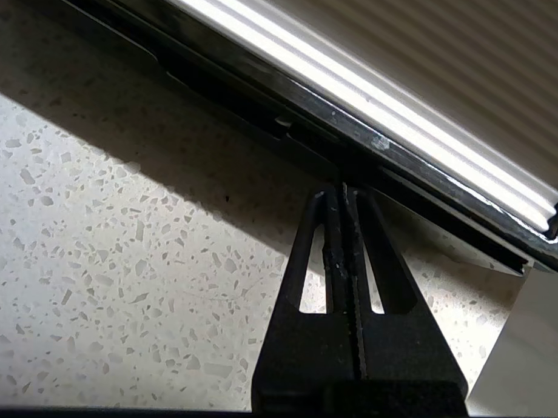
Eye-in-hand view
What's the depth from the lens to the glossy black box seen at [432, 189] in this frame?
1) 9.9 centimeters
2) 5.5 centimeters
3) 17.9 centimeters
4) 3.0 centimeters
1
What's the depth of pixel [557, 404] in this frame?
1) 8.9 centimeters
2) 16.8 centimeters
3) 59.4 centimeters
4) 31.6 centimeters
4
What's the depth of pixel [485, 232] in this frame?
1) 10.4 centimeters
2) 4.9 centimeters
1
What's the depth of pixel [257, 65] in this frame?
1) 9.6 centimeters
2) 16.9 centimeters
1
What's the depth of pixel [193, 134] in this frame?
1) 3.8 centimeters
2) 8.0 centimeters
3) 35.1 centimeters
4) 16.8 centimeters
4
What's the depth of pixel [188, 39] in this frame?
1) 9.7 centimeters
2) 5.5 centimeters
1
